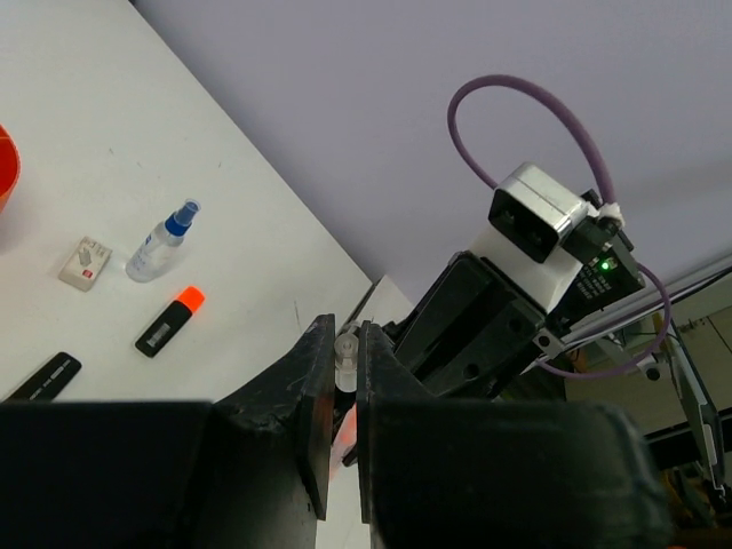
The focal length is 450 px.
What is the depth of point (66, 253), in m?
0.47
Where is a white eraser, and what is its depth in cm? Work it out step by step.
Pixel: (89, 256)
Endpoints: (72, 285), (97, 243)
Apparent span = √((97 − 72)² + (285 − 243)²) = 49 px
Real span ≈ 5.3 cm
Distance = focal length × real span ÷ apparent span = 450 × 5.3 ÷ 49 = 48.7 cm
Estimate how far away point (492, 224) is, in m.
0.25
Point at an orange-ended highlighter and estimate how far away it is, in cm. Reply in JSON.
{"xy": [191, 297], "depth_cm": 53.7}
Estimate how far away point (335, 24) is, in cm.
74.6
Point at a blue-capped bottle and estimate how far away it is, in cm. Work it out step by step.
Pixel: (145, 265)
Endpoints: (152, 231), (175, 248)
Apparent span = √((175 − 152)² + (248 − 231)²) = 29 px
Real span ≈ 2.9 cm
Distance = focal length × real span ÷ apparent span = 450 × 2.9 ÷ 29 = 45.0 cm
